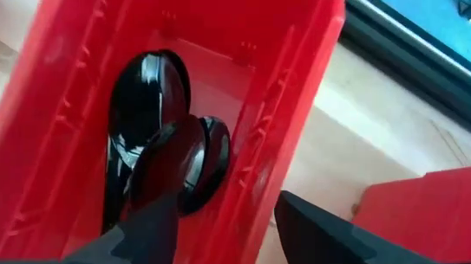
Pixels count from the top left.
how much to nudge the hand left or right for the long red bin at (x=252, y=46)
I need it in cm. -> right 2.1
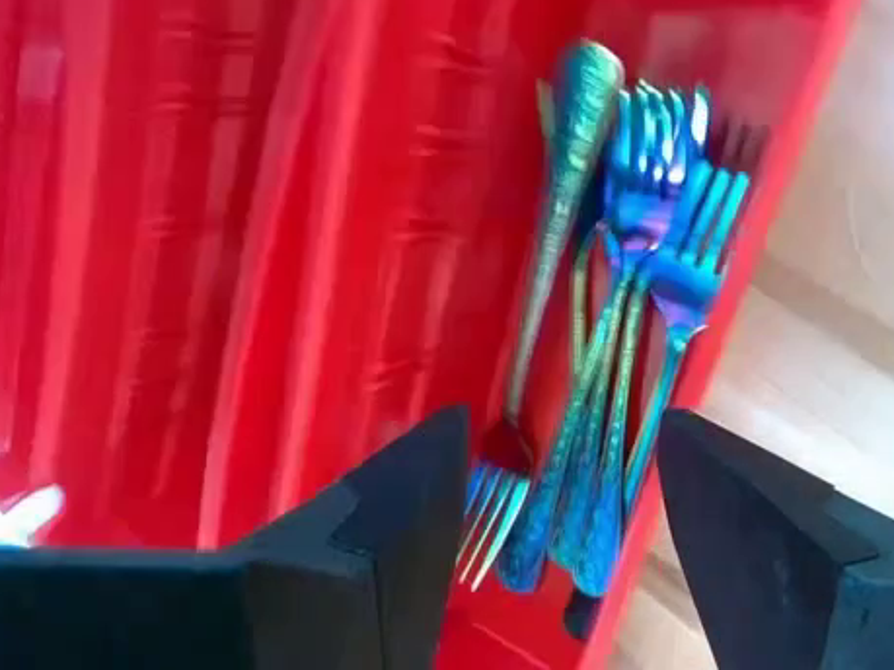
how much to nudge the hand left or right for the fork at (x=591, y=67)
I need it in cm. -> right 1.4
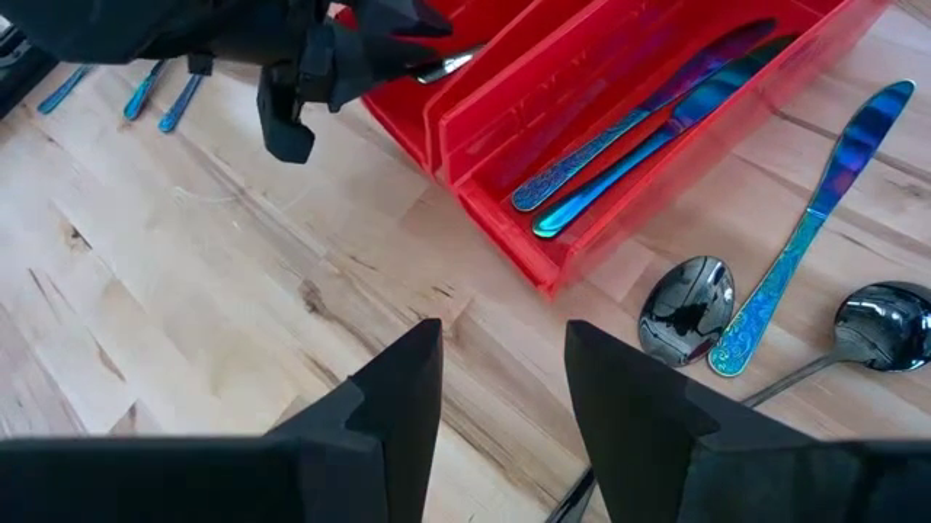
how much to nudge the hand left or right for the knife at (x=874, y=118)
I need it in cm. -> right 25.2
